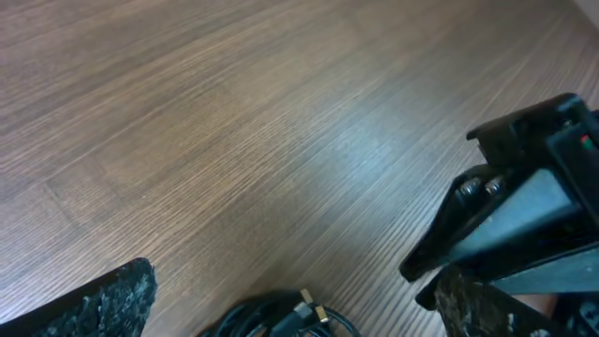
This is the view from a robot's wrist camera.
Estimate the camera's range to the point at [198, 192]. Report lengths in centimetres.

26.5cm

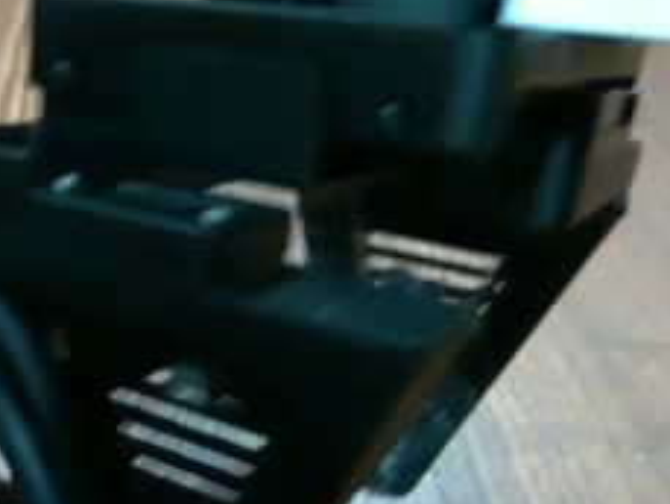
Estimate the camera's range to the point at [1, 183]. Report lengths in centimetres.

11.3cm

